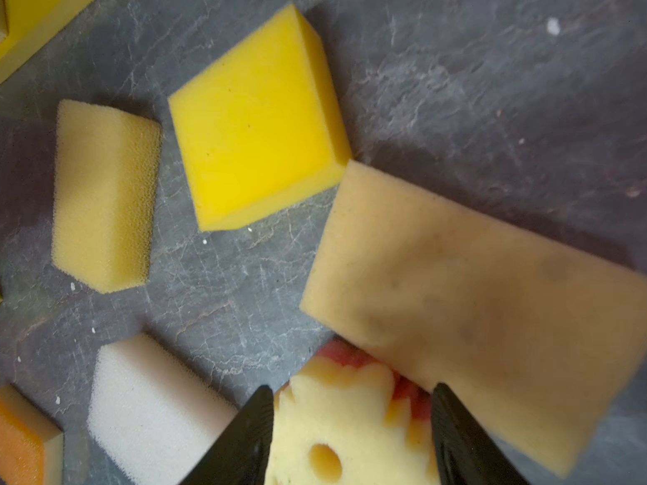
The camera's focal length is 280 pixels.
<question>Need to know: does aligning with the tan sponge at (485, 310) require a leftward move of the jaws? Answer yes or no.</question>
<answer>No</answer>
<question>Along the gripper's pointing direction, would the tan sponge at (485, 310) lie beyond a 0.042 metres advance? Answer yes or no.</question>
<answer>No</answer>
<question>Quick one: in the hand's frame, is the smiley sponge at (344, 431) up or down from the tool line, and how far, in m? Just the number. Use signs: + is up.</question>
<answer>-0.026</answer>
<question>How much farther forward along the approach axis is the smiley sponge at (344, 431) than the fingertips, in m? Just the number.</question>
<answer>0.006</answer>
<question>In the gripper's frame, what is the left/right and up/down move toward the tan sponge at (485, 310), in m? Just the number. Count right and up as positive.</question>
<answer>(0.051, 0.021)</answer>
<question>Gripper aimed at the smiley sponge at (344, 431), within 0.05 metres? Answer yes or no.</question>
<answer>Yes</answer>
